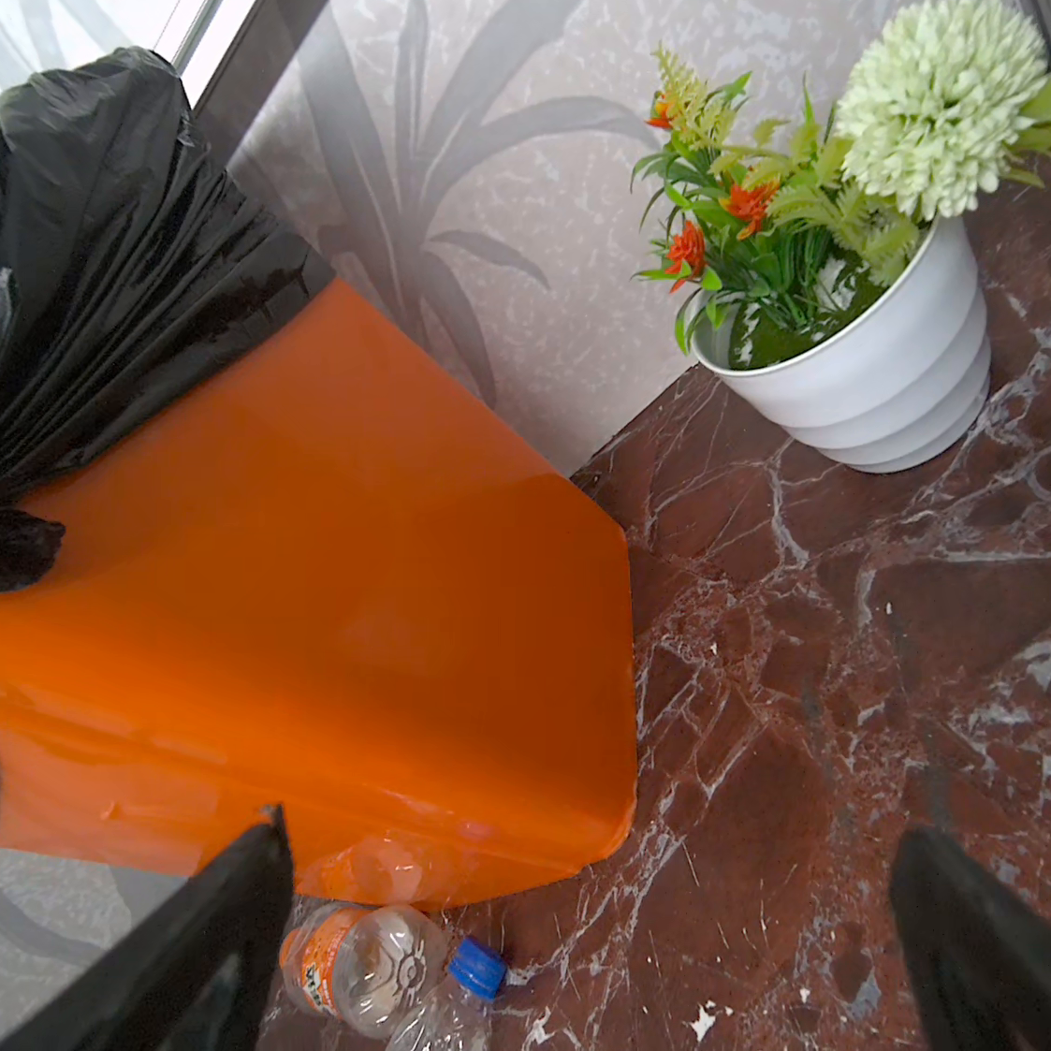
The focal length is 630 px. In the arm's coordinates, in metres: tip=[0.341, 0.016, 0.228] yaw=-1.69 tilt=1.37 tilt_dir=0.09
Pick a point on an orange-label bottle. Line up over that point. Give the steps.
Orange-label bottle: at (358, 963)
Where the gripper would land: (1049, 1039)
Gap right in the image ~ -0.338 m
Gap up in the image ~ 0.062 m
Image right, in the arm's axes = (cos(yaw), sin(yaw)) = (cos(-1.69), sin(-1.69)) = (-0.119, -0.993)
Image up, in the arm's axes = (-sin(yaw), cos(yaw)) = (0.993, -0.119)
Move = gap right * image right + gap up * image up = -0.338 * (-0.119, -0.993) + 0.062 * (0.993, -0.119) = (0.102, 0.328) m
Goal = tip + move = (0.341, 0.016) + (0.102, 0.328) = (0.443, 0.344) m
Distance to move = sqrt(0.102**2 + 0.328**2) = 0.343 m
Already lined up (within 0.02 m)? 0.343 >= 0.02, so no
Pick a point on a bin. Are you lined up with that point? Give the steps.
Bin: at (290, 609)
Where the gripper would land: (1049, 1039)
Gap right in the image ~ -0.147 m
Gap up in the image ~ 0.116 m
Image right, in the arm's axes = (cos(yaw), sin(yaw)) = (cos(-1.69), sin(-1.69)) = (-0.119, -0.993)
Image up, in the arm's axes = (-sin(yaw), cos(yaw)) = (0.993, -0.119)
Move = gap right * image right + gap up * image up = -0.147 * (-0.119, -0.993) + 0.116 * (0.993, -0.119) = (0.133, 0.132) m
Goal = tip + move = (0.341, 0.016) + (0.133, 0.132) = (0.474, 0.148) m
Distance to move = sqrt(0.133**2 + 0.132**2) = 0.187 m
Lined up (within 0.02 m)? 0.187 >= 0.02, so no
